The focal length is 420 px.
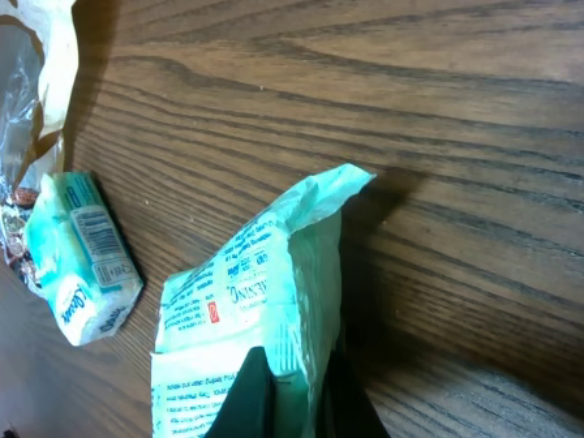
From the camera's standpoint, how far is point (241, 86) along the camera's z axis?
0.142 meters

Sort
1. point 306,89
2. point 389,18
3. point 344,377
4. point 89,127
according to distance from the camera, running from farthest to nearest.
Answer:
point 89,127 > point 306,89 > point 389,18 > point 344,377

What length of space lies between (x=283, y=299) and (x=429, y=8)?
0.240 ft

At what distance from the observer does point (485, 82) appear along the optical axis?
0.289 feet

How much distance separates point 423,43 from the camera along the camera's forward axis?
0.097 meters

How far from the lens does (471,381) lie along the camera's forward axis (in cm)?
9.8

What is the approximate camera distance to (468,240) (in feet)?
0.312

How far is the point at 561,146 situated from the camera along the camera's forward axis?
0.262ft

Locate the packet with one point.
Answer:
[245,291]

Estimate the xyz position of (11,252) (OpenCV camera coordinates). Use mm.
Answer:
(-165, 20, 256)

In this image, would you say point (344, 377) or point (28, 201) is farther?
point (28, 201)

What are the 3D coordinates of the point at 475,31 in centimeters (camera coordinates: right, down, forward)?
(4.0, -4.0, 8.8)

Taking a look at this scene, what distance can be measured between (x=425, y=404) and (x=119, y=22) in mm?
197

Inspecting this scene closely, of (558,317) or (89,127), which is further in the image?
(89,127)

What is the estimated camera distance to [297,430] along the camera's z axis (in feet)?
0.254

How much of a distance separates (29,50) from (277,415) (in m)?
0.218

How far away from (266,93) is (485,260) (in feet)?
0.270

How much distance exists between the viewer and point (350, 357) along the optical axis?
4.86 inches
